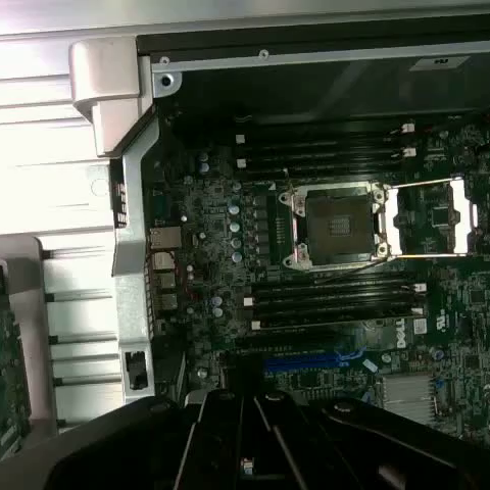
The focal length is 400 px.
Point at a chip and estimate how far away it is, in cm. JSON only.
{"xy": [340, 222], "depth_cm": 35.2}
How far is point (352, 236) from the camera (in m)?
0.353
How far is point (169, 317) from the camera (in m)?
0.345
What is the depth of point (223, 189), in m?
0.351
